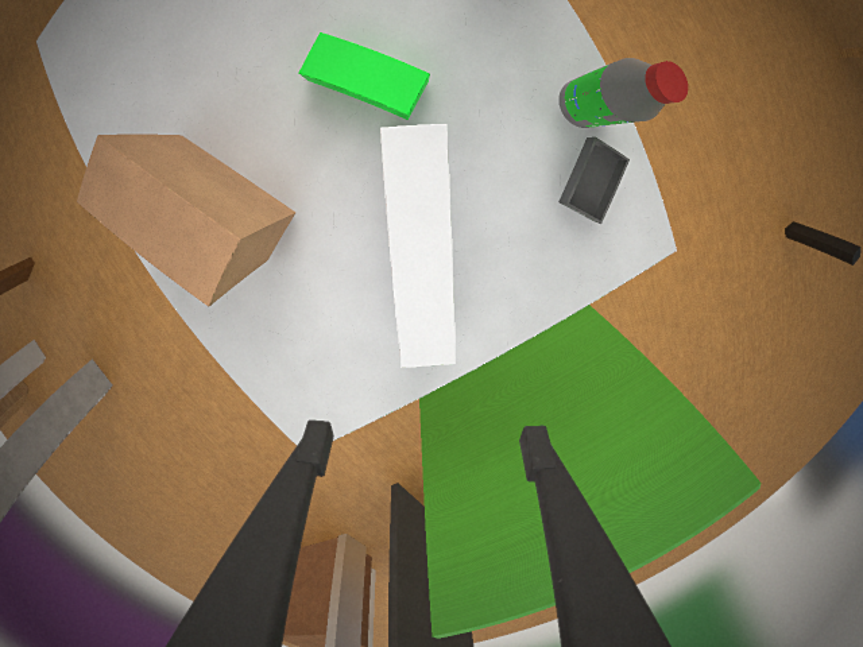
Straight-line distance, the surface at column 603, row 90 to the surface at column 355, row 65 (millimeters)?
203

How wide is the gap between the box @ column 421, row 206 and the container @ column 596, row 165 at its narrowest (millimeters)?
118

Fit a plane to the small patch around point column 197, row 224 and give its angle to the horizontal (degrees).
0

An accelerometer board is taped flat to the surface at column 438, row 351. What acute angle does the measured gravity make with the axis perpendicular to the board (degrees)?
0

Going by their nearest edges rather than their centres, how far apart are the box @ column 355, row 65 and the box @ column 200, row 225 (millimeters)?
115

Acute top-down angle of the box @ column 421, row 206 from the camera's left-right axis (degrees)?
87

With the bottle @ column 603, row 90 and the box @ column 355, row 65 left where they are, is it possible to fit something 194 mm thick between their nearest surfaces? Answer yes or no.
no

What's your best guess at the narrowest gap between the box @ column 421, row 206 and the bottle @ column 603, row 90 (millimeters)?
124

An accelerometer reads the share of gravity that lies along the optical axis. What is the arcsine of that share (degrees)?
65

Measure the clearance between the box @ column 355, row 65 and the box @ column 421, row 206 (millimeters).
12

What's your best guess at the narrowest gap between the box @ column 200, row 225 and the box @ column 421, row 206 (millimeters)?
95

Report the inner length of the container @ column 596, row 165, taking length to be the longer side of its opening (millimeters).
72

